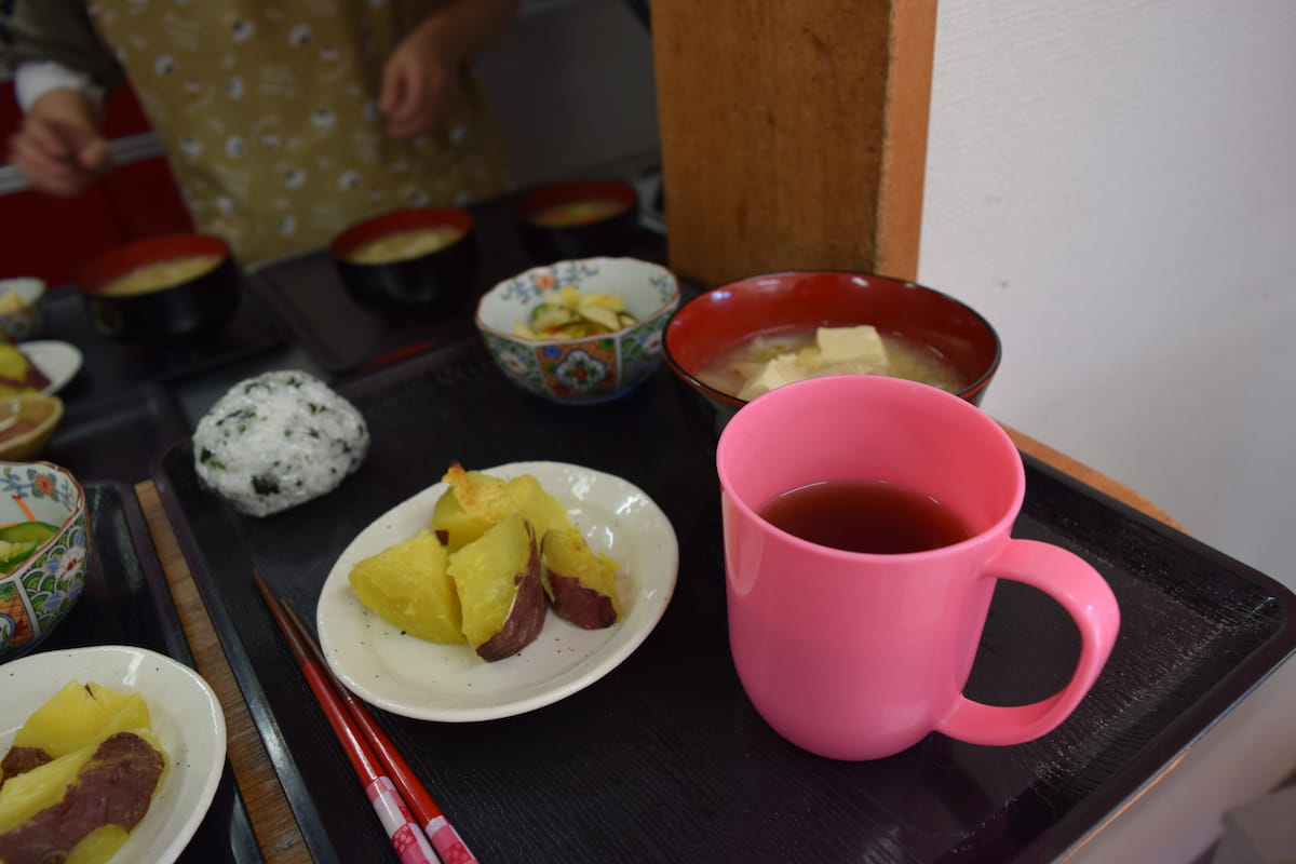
<question>Of the pink plastic mug and the second white plate with sweet potato at column 542, row 660, which one is farther from the camera?</question>
<answer>second white plate with sweet potato</answer>
<question>How long is the second white plate with sweet potato at column 542, row 660 physically (millimetres)?</question>
<answer>115</answer>
<question>Can I get the width of the pink plastic mug (millimetres)?</question>
<answer>109</answer>
<question>Not the length, the width: how wide is the blue and white patterned bowl at column 588, row 354 (millimetres)?</question>
<answer>82</answer>
<question>Longest side of the red lacquer soup bowl at column 828, row 310 — how long (millimetres)?</question>
<answer>122</answer>
